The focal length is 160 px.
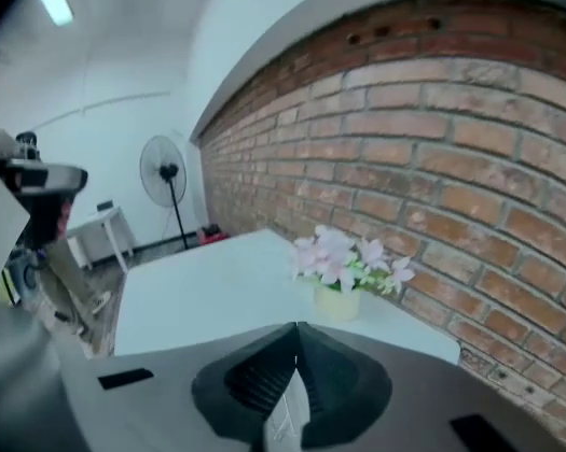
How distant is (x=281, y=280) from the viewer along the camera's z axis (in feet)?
1.423

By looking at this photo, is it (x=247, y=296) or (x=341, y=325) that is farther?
(x=247, y=296)

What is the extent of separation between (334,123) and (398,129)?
16.7 centimetres

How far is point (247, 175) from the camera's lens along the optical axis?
87.3 cm

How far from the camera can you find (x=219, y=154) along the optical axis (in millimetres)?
1268

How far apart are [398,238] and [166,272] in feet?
2.171

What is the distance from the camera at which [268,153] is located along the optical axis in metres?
0.652

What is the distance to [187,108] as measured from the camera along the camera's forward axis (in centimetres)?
177.5

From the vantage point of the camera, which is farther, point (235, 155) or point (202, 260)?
point (235, 155)

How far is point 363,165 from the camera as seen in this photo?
0.335m

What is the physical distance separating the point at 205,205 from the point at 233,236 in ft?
4.240

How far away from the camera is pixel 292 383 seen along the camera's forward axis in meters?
0.173

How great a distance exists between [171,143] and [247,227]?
181.4 centimetres

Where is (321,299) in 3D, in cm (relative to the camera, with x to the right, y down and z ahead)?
(8.0, 15.6, 31.5)

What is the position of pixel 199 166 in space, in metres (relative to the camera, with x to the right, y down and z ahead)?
(-1.152, -0.836, 2.123)

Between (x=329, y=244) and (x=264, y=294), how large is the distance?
226 mm

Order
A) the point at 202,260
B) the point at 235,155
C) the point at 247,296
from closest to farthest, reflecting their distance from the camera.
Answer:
the point at 247,296 < the point at 202,260 < the point at 235,155

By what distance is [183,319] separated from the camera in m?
0.311

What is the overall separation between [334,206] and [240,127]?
74.2cm

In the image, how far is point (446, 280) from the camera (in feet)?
0.701

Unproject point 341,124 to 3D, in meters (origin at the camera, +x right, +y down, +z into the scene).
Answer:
(0.138, -0.256, 0.358)

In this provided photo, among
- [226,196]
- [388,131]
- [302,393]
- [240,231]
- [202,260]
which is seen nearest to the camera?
[302,393]
